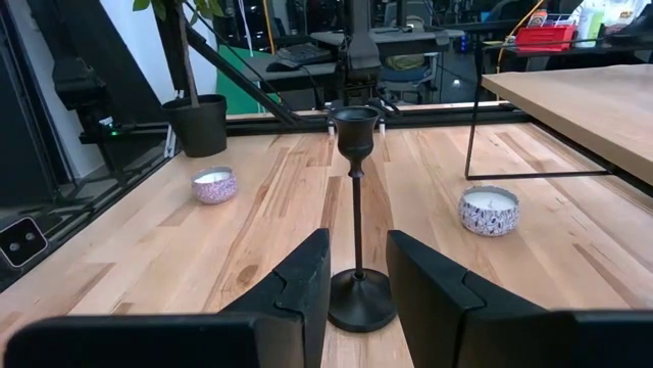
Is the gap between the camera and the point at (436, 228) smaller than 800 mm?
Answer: Yep
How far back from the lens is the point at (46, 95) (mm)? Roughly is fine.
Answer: 2687 mm
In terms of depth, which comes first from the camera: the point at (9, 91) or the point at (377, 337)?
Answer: The point at (377, 337)
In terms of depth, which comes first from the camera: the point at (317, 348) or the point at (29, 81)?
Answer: The point at (317, 348)
